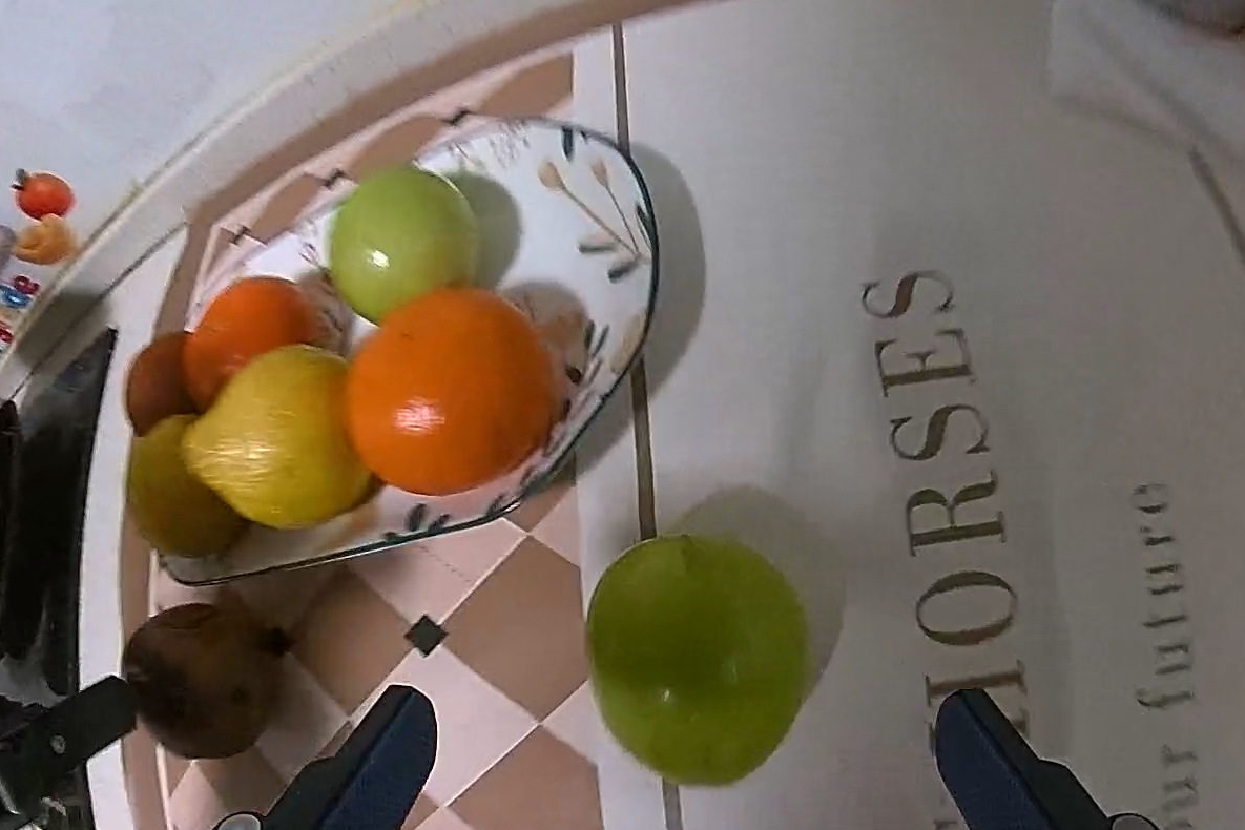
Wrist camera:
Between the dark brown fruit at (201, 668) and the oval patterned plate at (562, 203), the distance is 216 mm.
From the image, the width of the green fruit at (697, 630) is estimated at 52 mm.
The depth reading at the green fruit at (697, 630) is 140 mm.
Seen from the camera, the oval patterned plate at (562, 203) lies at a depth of 215 mm.
